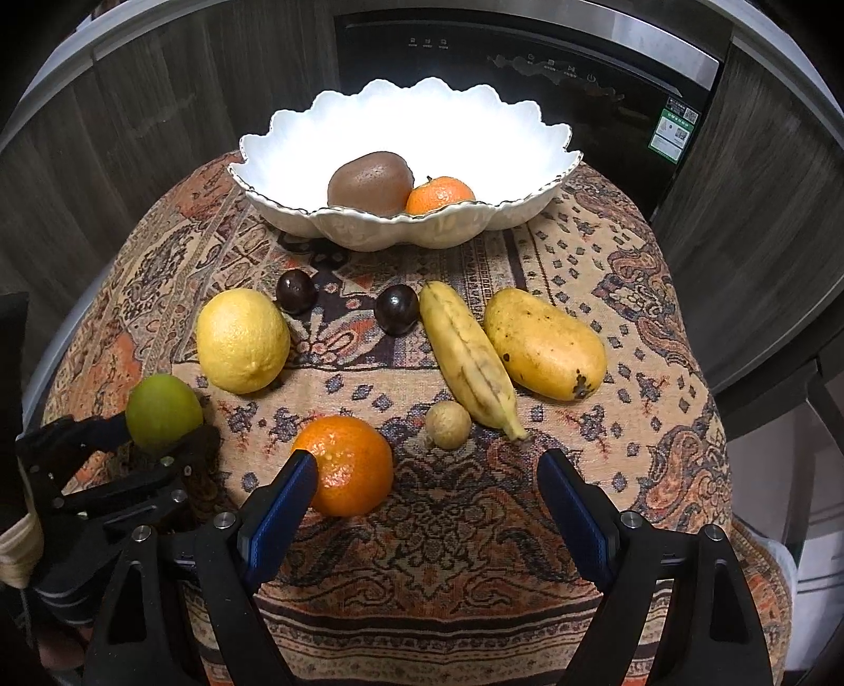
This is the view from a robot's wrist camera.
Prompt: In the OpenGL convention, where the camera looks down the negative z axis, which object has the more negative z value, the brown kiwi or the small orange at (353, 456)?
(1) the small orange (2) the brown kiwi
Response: (2)

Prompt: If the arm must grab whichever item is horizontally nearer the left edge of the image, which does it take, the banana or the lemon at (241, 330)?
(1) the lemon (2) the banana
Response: (1)

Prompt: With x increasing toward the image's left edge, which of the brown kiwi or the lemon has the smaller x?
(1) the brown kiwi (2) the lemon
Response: (1)

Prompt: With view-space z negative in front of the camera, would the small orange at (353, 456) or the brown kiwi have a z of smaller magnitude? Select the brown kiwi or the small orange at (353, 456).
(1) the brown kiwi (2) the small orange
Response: (2)

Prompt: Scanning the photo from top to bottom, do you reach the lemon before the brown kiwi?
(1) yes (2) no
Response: (2)

